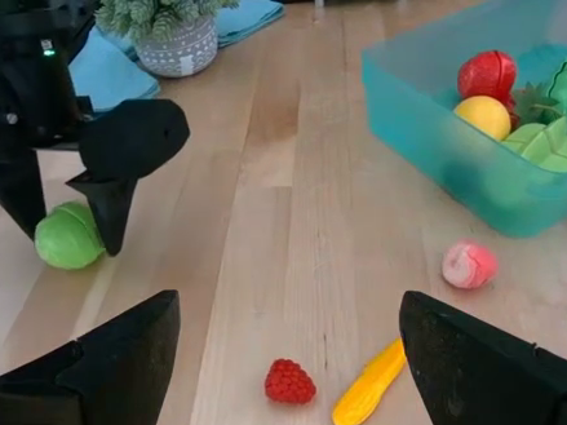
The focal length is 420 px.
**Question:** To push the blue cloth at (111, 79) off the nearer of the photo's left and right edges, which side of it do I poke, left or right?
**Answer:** right

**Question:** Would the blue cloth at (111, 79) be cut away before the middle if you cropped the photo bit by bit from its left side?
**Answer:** yes

